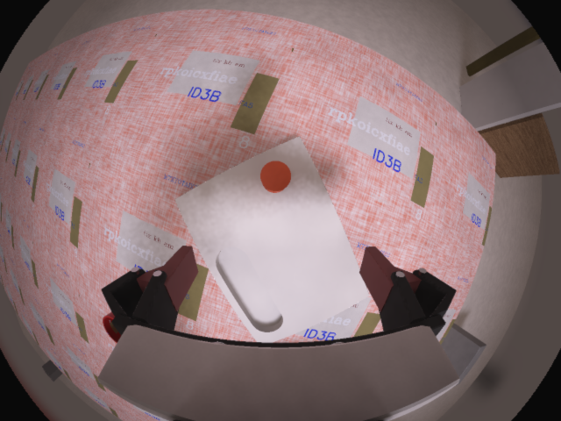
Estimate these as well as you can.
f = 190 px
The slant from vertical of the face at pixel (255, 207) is 90 degrees.
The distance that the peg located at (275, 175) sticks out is 1.2 inches.
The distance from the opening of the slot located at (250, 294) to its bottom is 0.5 inches.
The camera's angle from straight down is 4 degrees.
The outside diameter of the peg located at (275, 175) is 1.0 inches.
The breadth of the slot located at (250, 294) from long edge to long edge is 1.4 inches.
